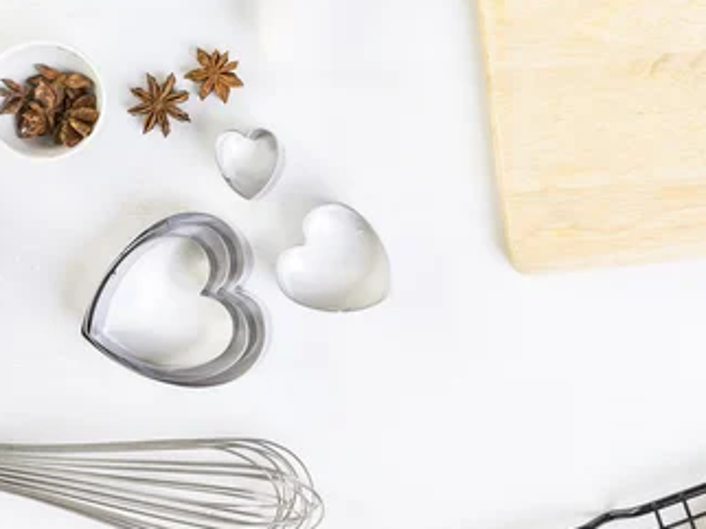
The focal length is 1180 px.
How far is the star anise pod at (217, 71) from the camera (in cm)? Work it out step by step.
Edge pixels: (185, 78), (241, 78)
Real span parallel to the image plane ~ 4.0 cm
Span in pixels = 241 - 185 = 56 px
Depth = focal length * real span / span in pixels = 1180 * 4.0 / 56 = 84.3 cm
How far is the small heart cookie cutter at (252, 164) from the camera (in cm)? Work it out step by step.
Edge pixels: (251, 129), (251, 200)
Real span parallel to the image plane ~ 5.1 cm
Span in pixels = 200 - 129 = 71 px
Depth = focal length * real span / span in pixels = 1180 * 5.1 / 71 = 84.8 cm
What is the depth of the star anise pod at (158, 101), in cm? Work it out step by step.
Edge pixels: (165, 76), (165, 136)
Real span parallel to the image plane ~ 4.2 cm
Span in pixels = 136 - 76 = 60 px
Depth = focal length * real span / span in pixels = 1180 * 4.2 / 60 = 82.6 cm
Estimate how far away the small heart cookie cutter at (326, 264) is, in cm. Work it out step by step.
Edge pixels: (275, 264), (390, 264)
Real span parallel to the image plane ~ 8.2 cm
Span in pixels = 390 - 275 = 115 px
Depth = focal length * real span / span in pixels = 1180 * 8.2 / 115 = 84.1 cm
